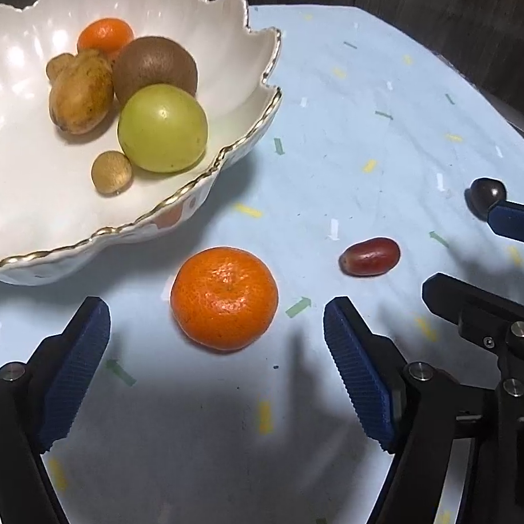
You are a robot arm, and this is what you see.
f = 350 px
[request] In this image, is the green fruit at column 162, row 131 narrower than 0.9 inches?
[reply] No
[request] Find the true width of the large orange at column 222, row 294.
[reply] 1.7 inches
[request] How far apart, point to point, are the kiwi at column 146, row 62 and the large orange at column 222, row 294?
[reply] 5.5 inches
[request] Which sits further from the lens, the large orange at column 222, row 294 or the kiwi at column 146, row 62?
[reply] The kiwi
